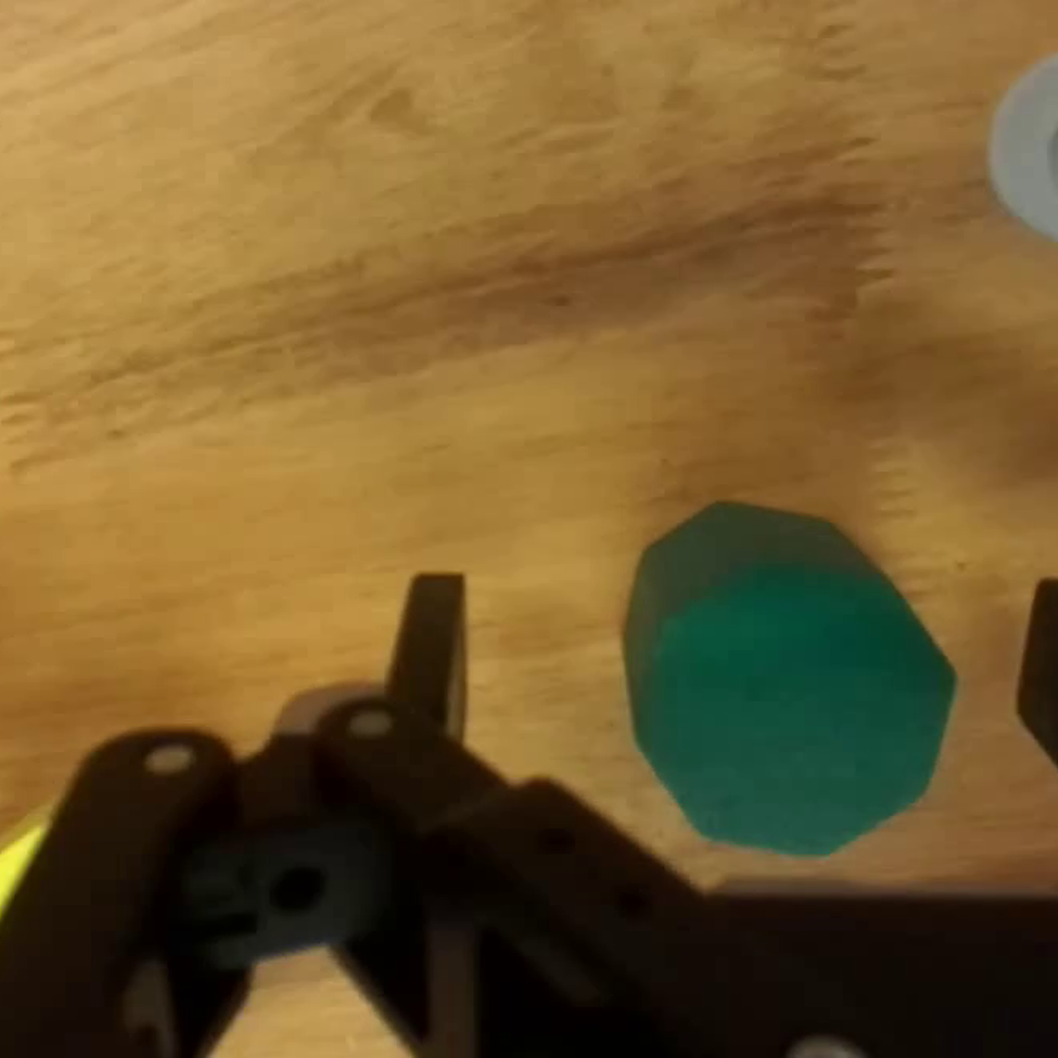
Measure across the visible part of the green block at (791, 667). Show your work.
True size ≈ 3.7 cm
Endpoints: (650, 766), (899, 593)
Size in the image = sqrt((899 - 650)^2 + (766 - 593)^2) = 303 px
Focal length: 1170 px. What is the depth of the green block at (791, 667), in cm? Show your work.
Depth = focal length * true size / size in the image = 1170 * 3.7 / 303 = 14.3 cm
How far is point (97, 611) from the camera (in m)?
0.184
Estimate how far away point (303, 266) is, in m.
0.174
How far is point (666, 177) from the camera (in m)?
0.169
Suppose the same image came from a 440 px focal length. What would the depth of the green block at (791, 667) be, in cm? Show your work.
Depth = focal length * true size / size in the image = 440 * 3.7 / 303 = 5.4 cm
